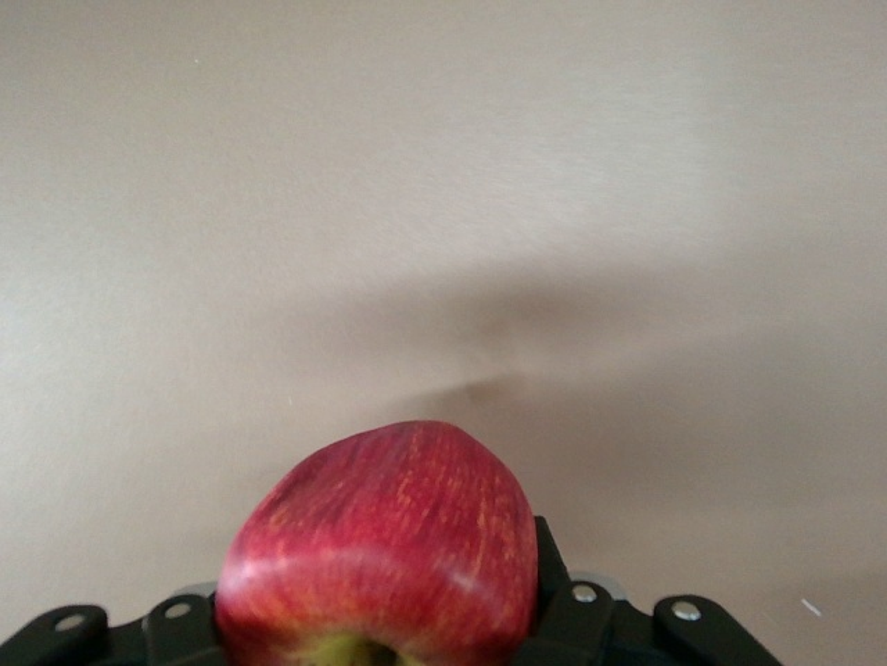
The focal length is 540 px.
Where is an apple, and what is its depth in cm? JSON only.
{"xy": [385, 554], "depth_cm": 9.1}
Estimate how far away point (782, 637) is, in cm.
21.8
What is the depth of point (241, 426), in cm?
23.4
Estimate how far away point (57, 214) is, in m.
0.23
